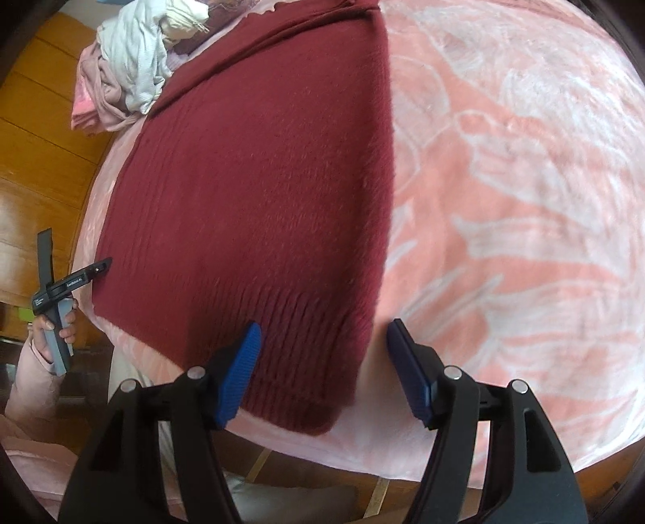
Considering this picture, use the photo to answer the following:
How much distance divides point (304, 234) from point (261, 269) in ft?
0.12

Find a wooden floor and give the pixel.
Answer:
[40, 153]

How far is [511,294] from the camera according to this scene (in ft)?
0.34

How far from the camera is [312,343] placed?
136 mm

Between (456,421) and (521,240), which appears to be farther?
(521,240)

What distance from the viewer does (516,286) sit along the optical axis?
10.4 cm

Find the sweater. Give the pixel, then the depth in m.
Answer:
[257, 193], 0.181 m

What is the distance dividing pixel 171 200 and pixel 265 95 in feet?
0.51

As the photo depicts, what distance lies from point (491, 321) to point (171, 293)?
0.25 m

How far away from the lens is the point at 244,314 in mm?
159

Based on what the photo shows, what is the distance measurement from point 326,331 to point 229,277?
0.09 metres

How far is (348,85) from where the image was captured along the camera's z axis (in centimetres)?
16.4

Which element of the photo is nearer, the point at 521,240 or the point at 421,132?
the point at 521,240

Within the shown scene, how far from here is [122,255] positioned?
269mm

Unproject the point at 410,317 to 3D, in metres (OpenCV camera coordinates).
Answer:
(0.047, 0.028, 0.125)

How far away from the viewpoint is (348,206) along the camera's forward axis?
147 mm

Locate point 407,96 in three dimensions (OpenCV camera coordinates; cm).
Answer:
(6.4, -12.9, 15.0)

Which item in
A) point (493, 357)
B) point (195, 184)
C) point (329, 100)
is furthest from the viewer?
point (195, 184)

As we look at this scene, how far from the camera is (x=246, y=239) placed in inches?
6.88
